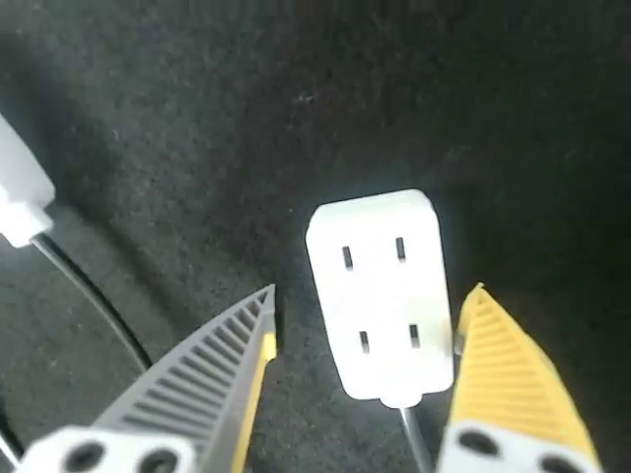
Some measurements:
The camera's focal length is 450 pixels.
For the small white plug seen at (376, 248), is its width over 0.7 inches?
yes
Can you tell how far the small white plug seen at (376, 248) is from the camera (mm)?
roughly 101 millimeters
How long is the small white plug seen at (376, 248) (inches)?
roughly 2.2 inches
